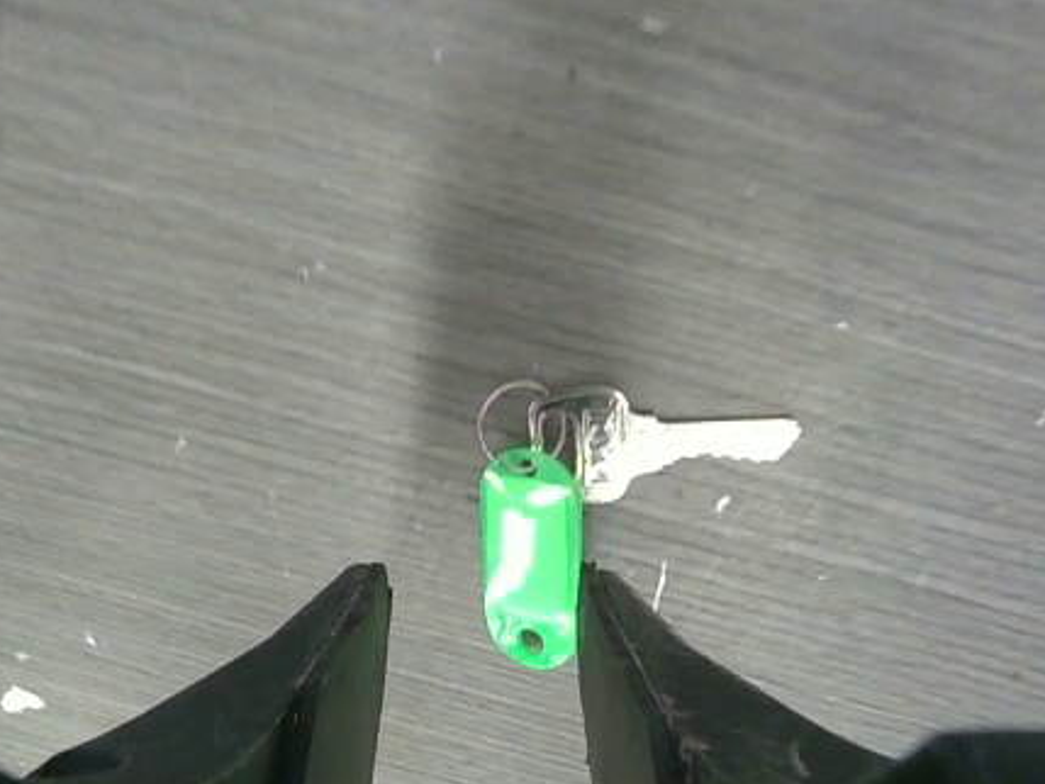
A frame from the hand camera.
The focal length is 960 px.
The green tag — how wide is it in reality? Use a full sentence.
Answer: A gripper closing on the green tag needs an opening of about 0.8 inches.
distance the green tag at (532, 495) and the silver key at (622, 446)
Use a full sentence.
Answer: The Euclidean distance from the green tag at (532, 495) to the silver key at (622, 446) measures 0.8 inches.
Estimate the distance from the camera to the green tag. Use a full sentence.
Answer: The green tag appears at a camera distance of 7.4 inches.
